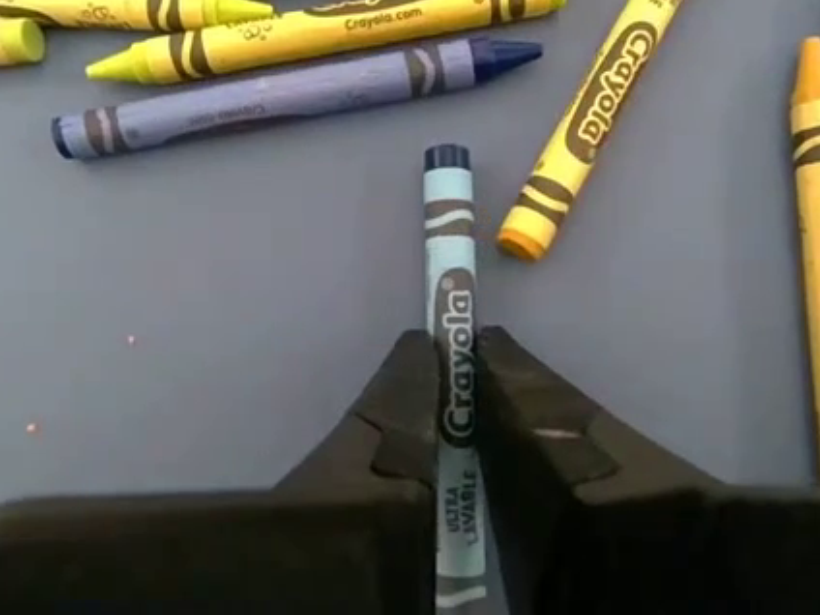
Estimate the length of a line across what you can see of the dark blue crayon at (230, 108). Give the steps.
Real span: about 9.0 cm
Edge pixels: (56, 142), (540, 48)
Span in pixels = sqrt((540 - 56)^2 + (142 - 48)^2) = 493 px
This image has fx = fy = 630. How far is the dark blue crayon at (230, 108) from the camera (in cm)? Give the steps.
Depth = focal length * real span / span in pixels = 630 * 9.0 / 493 = 11.5 cm
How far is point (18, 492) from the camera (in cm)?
11.1
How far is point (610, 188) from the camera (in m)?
0.113
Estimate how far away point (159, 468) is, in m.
0.109
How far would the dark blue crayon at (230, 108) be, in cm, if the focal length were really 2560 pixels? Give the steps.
Depth = focal length * real span / span in pixels = 2560 * 9.0 / 493 = 46.7 cm
